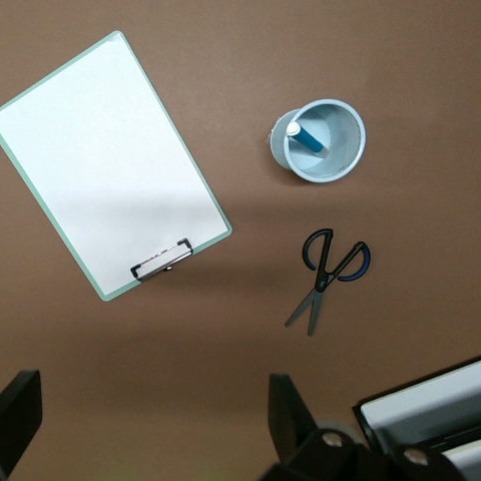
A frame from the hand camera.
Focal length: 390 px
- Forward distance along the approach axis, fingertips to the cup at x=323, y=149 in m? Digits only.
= 0.365
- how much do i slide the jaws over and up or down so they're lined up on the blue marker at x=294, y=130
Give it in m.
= 0.129 right / 0.148 up
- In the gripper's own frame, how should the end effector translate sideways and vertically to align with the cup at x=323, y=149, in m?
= 0.199 right / 0.141 up
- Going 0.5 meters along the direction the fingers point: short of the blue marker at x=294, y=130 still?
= nope
